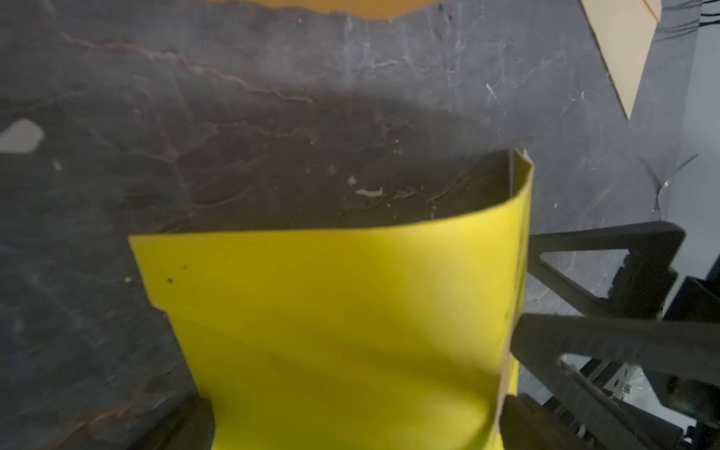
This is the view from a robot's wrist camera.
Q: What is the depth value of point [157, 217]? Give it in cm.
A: 8.1 cm.
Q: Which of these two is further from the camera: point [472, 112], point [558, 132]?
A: Point [558, 132].
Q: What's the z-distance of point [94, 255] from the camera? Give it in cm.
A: 7.4 cm.
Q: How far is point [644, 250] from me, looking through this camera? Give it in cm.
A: 17.8 cm.
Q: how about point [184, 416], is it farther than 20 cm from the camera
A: No.
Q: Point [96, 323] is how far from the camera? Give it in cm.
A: 7.6 cm.
